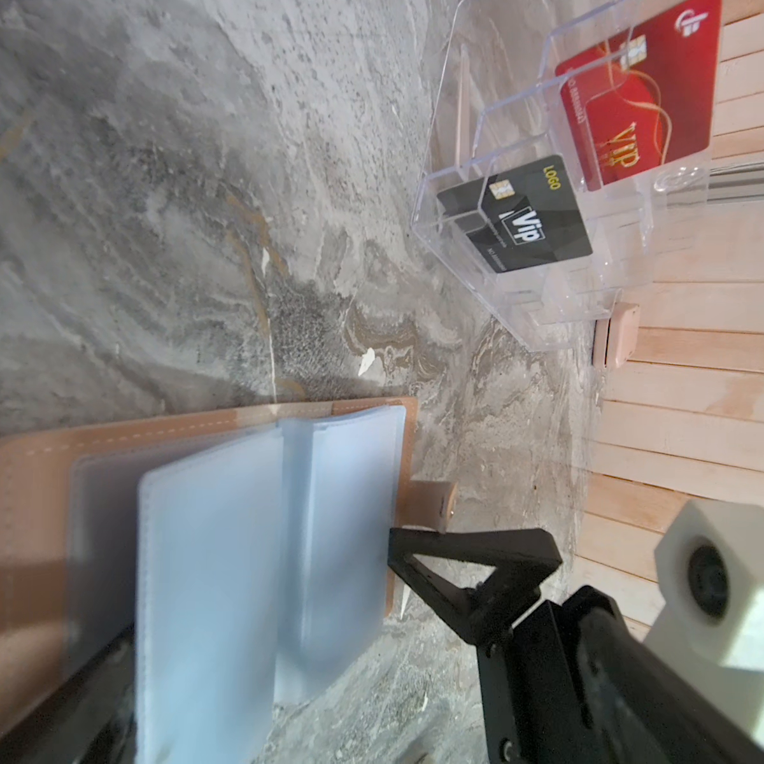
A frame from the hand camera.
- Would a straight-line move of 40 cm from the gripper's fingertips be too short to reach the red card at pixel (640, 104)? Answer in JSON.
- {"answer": false}
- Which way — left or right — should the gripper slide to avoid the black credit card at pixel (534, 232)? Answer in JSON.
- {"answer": "left"}
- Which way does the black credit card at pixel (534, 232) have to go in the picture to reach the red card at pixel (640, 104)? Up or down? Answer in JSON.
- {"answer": "up"}
